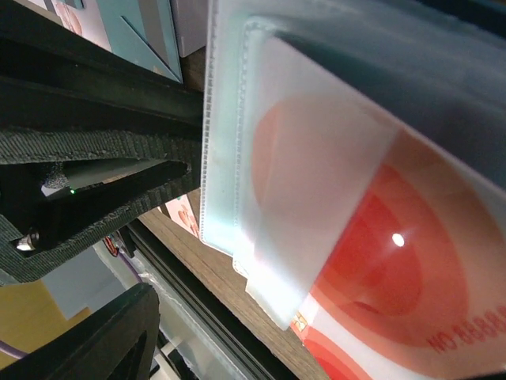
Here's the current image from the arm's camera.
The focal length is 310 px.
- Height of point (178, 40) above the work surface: 0 mm
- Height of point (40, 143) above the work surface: 58 mm
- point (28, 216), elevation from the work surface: 68 mm
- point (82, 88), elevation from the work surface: 40 mm
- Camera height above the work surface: 66 mm
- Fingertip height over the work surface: 32 mm
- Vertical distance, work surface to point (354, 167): 25 mm
